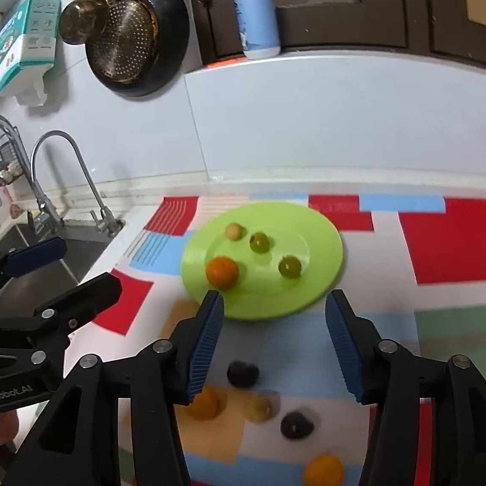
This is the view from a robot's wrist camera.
Suppose someone stood far beyond both objects, looking straight back toward the camera. Which would be nearer to them, the green fruit seen at (290, 266) or the yellowish fruit seen at (203, 408)?
[1] the green fruit
[2] the yellowish fruit
1
Reading the picture downward from its upper edge, which comes last, the yellowish fruit seen at (203, 408) or the orange seen at (222, 271)?
[1] the yellowish fruit
[2] the orange
1
